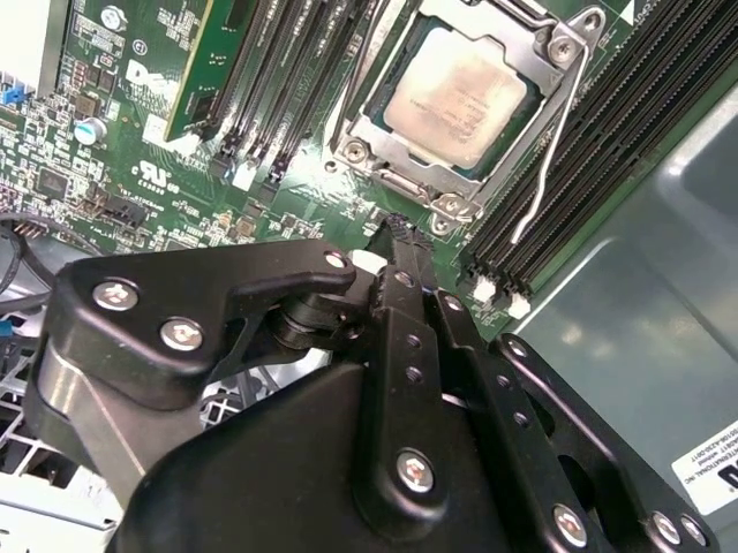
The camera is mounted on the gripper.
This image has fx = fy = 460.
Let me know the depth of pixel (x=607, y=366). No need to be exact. 17 cm from the camera.
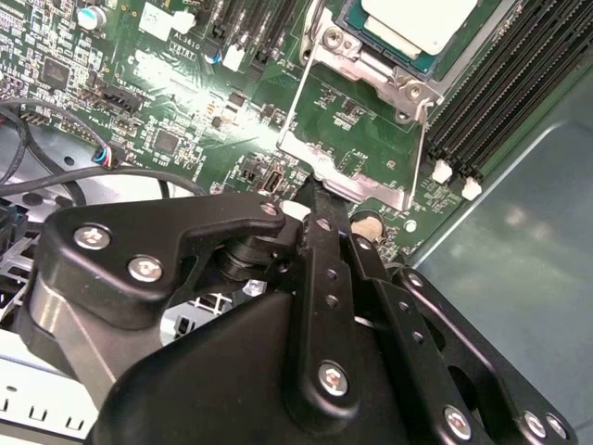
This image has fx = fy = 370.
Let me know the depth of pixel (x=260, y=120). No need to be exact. 19 cm from the camera.
